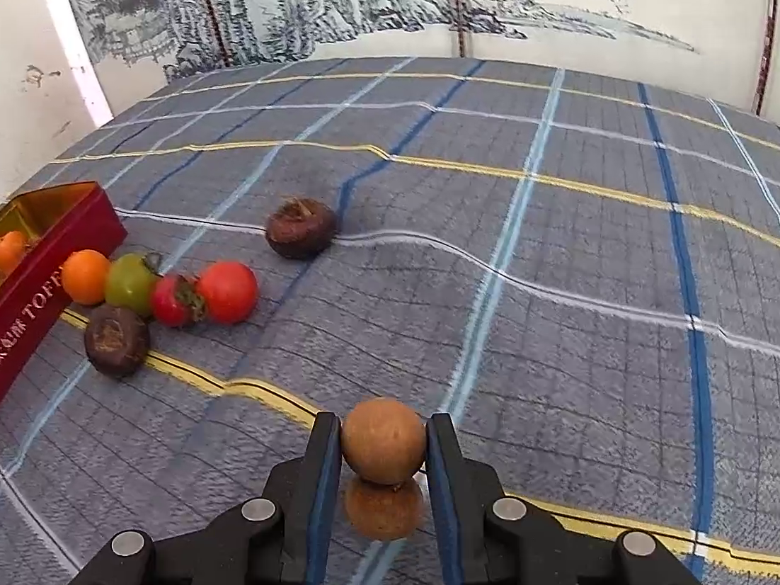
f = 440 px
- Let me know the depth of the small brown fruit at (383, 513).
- 0.109 meters
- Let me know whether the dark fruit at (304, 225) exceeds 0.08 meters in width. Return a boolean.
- false
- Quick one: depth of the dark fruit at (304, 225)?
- 0.233 meters
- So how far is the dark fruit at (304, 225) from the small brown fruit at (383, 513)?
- 0.166 meters
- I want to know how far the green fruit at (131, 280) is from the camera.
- 0.210 meters
